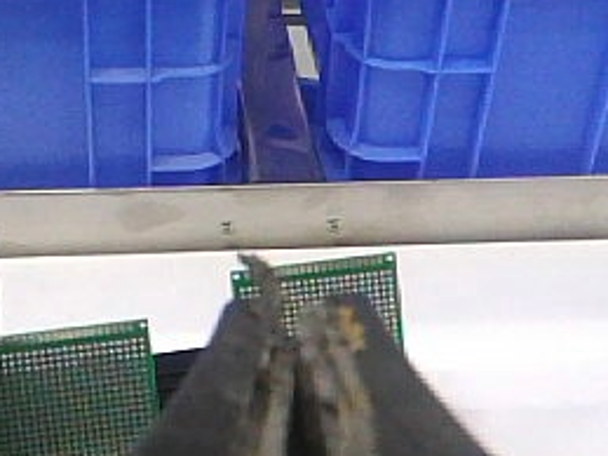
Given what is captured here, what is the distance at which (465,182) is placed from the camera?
0.61 meters

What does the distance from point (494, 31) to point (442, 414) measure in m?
0.48

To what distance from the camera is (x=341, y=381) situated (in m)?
0.10

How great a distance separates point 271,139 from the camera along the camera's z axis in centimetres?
62.5

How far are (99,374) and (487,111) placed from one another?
0.912ft

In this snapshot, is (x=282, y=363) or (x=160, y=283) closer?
(x=282, y=363)

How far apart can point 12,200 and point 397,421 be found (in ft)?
1.67

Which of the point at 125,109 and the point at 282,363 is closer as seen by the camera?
the point at 282,363

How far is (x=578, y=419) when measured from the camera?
0.51 meters

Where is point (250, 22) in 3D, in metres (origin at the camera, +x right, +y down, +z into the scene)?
(-0.034, -0.129, 0.715)

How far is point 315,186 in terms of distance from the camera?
23.59 inches

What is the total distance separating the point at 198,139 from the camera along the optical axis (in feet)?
1.91

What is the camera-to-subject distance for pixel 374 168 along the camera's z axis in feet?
2.00

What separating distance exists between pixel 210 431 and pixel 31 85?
474mm

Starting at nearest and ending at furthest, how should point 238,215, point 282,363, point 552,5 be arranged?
point 282,363, point 552,5, point 238,215

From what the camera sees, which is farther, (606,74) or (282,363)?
(606,74)

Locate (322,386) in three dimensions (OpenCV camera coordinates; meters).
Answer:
(0.002, 0.014, 0.105)

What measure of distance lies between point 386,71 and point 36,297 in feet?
0.67

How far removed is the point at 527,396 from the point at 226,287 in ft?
0.51

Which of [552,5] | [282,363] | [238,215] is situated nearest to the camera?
[282,363]

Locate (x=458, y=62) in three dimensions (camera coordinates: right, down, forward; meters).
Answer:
(0.078, -0.083, 0.571)

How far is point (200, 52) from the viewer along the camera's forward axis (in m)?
0.55

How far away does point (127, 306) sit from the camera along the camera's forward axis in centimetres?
56.3
